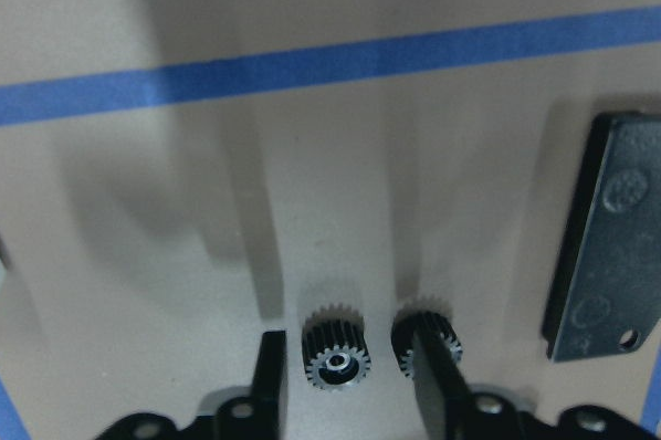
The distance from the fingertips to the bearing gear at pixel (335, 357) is 1 centimeter.
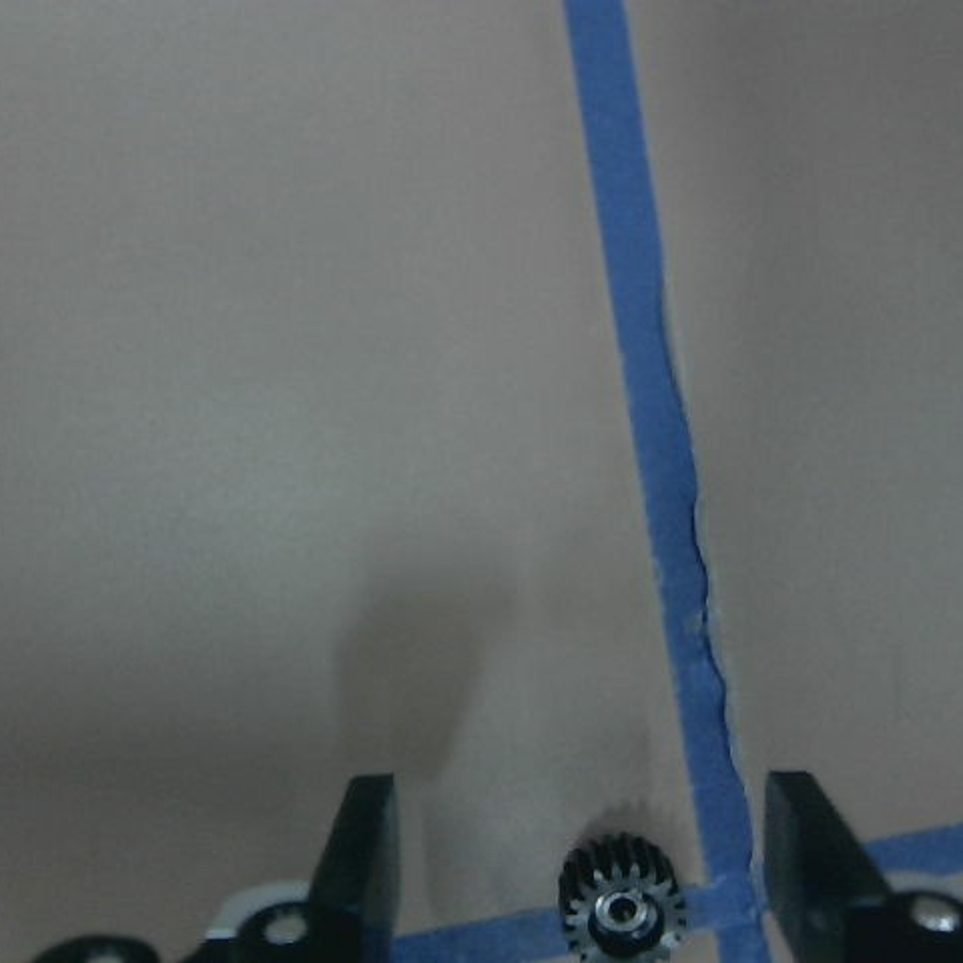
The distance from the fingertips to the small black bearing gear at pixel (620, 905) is 2 centimeters.
